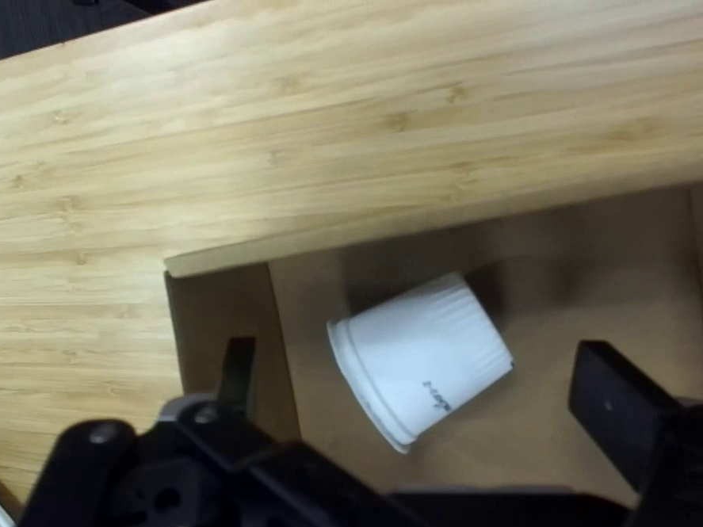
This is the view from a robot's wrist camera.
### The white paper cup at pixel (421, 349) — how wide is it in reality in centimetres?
4.7 cm

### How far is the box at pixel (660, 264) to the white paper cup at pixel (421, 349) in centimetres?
8.2 cm

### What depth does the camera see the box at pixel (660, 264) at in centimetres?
18.6 cm

